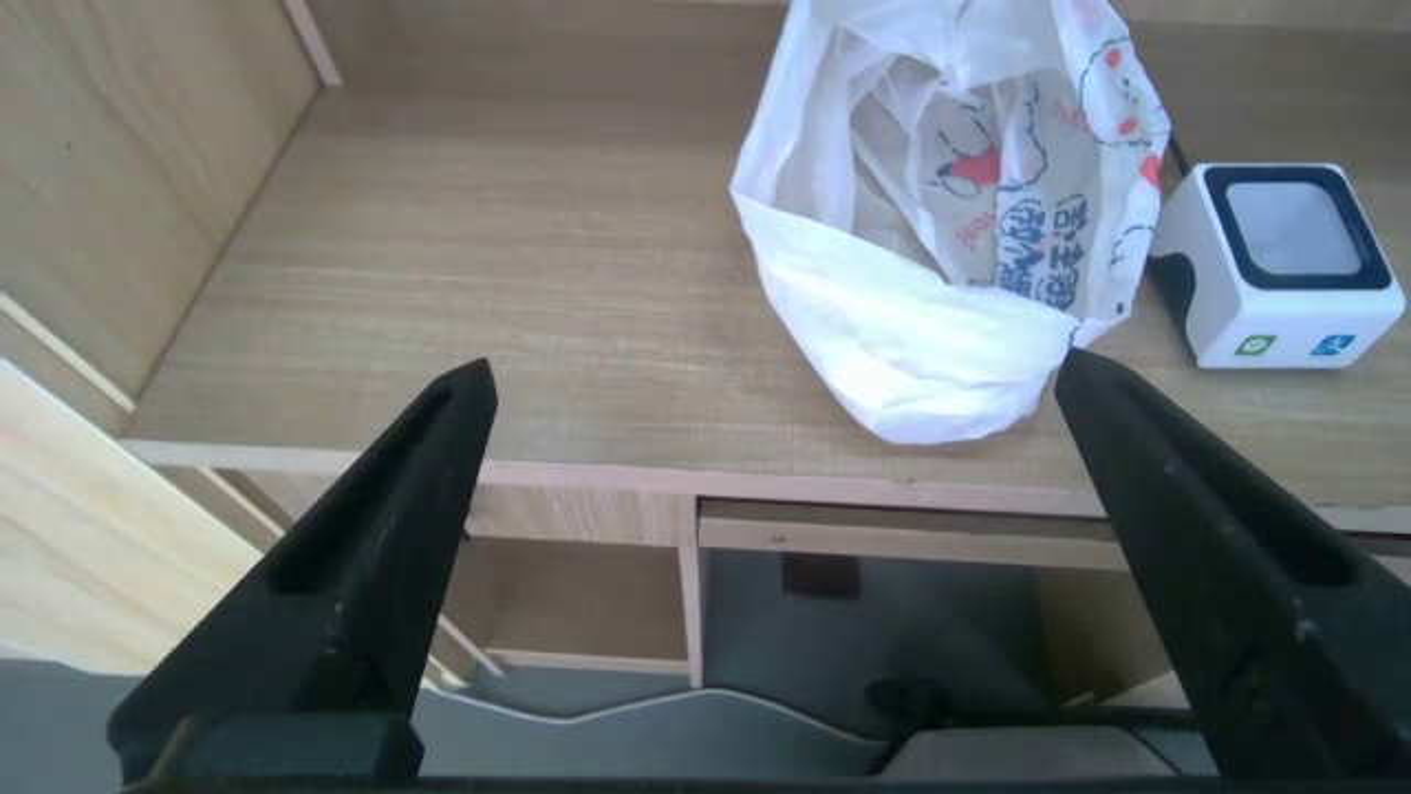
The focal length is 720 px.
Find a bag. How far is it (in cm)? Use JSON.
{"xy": [949, 223], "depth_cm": 47.3}
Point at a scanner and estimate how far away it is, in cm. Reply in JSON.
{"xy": [1279, 261], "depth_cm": 39.7}
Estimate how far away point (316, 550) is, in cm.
8.7
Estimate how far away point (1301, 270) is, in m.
0.394
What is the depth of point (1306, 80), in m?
0.600
